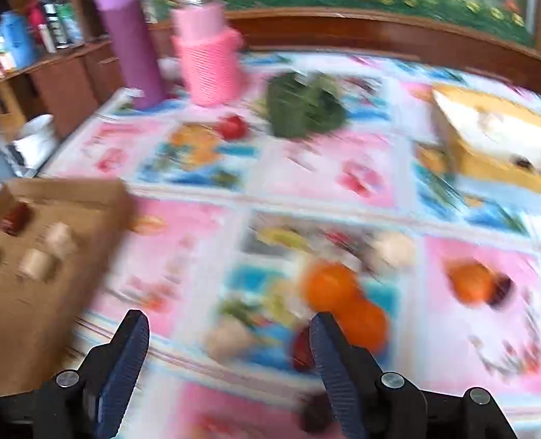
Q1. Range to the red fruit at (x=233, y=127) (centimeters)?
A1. 34.2 cm

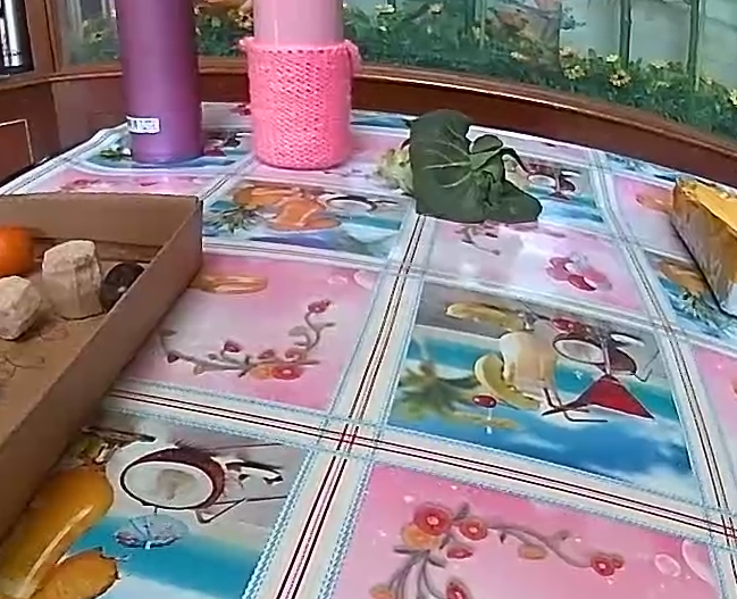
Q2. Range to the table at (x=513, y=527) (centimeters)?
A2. 20.7 cm

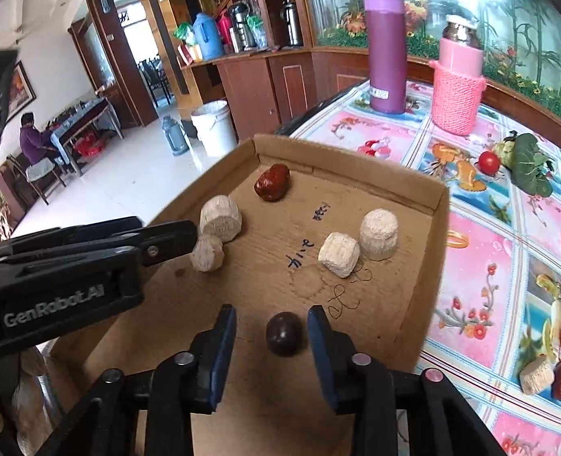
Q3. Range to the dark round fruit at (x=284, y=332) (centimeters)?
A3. 12.7 cm

